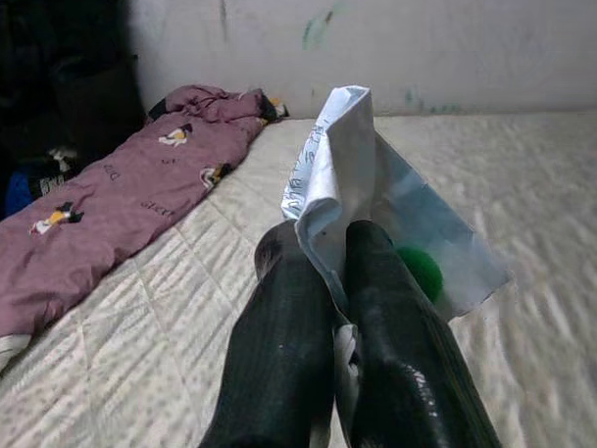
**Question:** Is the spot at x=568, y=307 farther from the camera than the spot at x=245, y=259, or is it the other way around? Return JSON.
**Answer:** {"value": "spot at x=245, y=259"}

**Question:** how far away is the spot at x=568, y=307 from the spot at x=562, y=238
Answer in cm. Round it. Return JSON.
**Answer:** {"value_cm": 16}

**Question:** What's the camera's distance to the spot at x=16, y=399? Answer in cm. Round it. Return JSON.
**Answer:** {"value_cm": 47}

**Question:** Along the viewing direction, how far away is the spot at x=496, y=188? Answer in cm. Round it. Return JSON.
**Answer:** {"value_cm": 76}

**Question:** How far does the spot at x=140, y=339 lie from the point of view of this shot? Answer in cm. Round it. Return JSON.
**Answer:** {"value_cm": 53}

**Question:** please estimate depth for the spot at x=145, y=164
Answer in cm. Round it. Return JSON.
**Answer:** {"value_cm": 104}

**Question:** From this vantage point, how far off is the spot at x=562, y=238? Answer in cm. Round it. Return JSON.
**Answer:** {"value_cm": 61}

